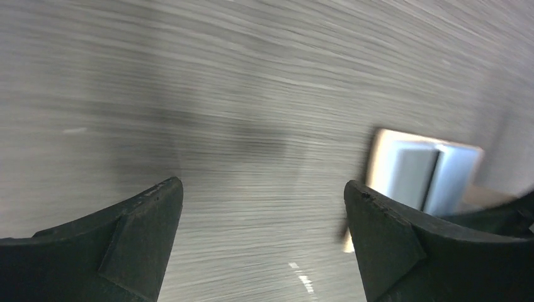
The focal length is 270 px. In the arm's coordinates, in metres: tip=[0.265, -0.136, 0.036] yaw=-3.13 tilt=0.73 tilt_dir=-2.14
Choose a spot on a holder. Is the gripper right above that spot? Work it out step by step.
Holder: pixel (422, 176)
Going straight down, the gripper lands at: (246, 172)
Offset right in the image ≈ 0.162 m
Offset up in the image ≈ -0.027 m
Image right, in the arm's axes = (cos(yaw), sin(yaw)) = (cos(-3.13), sin(-3.13)) = (-1.000, -0.012)
Image up, in the arm's axes = (-sin(yaw), cos(yaw)) = (0.012, -1.000)
Move = offset right × image right + offset up × image up = 0.162 × (-1.000, -0.012) + (-0.027) × (0.012, -1.000) = (-0.162, 0.025) m
Target = tip + move = (0.265, -0.136) + (-0.162, 0.025) = (0.103, -0.111) m
Length of the move = √((-0.162)² + 0.025²) = 0.164 m
Lined up (within 0.02 m)? 0.164 ≥ 0.02, so no
